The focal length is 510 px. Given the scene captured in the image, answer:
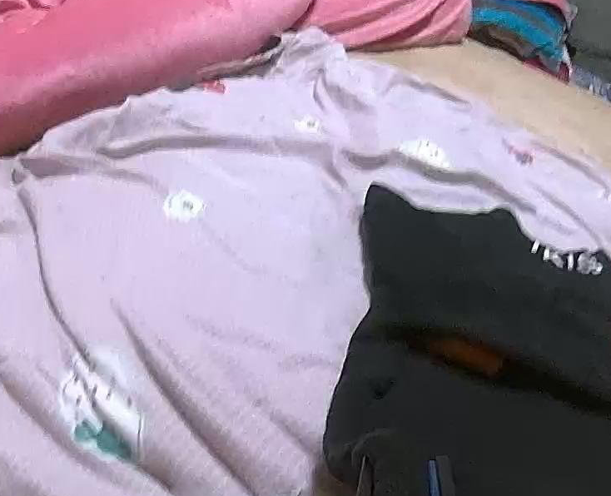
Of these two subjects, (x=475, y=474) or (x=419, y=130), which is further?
(x=419, y=130)

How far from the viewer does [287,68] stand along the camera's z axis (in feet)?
2.464

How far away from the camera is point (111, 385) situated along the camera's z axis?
9.58 inches

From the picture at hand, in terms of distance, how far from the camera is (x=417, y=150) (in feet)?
1.890

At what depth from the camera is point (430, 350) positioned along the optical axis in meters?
0.324

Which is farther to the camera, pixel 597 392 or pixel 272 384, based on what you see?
pixel 597 392

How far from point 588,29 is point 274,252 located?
2048 millimetres

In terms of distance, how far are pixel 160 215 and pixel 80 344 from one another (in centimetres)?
15.1

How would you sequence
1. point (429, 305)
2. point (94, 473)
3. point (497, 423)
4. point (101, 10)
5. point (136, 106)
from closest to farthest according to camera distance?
point (94, 473) → point (497, 423) → point (429, 305) → point (136, 106) → point (101, 10)

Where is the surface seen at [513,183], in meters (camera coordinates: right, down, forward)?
(0.260, -0.090, 0.618)

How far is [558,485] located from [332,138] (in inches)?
17.57

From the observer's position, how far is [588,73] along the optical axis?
180.7 centimetres

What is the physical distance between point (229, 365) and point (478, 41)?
5.658 ft

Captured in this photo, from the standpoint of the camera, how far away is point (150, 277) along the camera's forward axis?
0.337 metres

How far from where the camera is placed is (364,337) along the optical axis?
0.322 metres

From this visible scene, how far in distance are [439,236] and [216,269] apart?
0.188 metres

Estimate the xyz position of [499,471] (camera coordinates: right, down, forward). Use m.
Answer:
(0.110, 0.128, 0.260)

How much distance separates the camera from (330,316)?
0.343m

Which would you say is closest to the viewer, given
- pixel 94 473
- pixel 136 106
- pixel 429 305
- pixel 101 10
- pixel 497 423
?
pixel 94 473

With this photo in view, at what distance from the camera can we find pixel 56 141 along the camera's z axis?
0.420 meters

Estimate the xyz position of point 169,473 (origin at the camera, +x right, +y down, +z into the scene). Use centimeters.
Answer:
(-6.7, 10.0, 21.7)

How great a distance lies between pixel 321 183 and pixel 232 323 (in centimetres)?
19.1

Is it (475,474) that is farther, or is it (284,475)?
(475,474)
